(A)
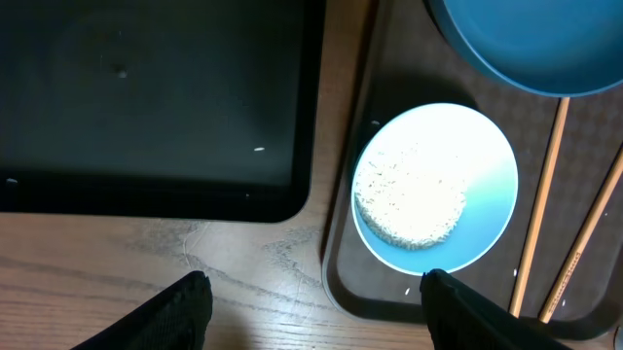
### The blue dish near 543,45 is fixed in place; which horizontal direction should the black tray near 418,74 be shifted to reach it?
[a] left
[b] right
[b]

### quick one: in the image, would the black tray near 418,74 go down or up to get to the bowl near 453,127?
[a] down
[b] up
[a]

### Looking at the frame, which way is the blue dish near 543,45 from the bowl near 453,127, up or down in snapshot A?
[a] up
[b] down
[a]

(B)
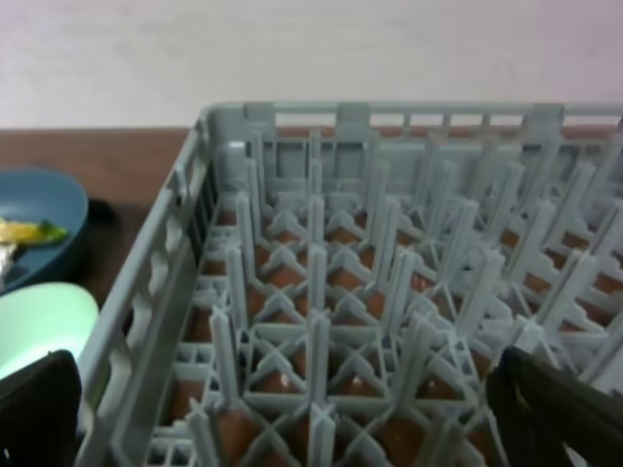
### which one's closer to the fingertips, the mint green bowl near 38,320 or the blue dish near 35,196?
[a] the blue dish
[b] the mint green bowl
[b]

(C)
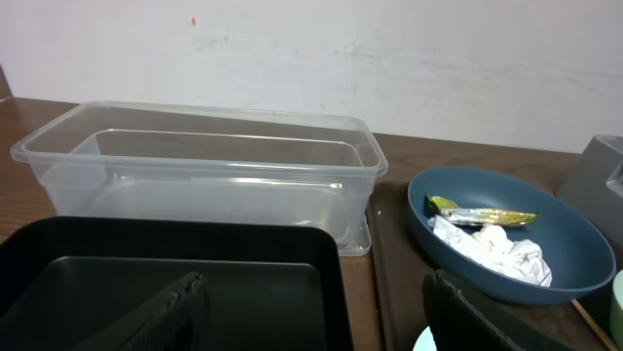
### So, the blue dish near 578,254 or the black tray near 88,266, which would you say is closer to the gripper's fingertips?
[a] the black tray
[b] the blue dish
[a]

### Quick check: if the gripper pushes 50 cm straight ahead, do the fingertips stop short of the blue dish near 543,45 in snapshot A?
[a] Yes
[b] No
[b]

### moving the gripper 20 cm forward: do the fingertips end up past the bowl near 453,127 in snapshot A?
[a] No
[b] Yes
[b]

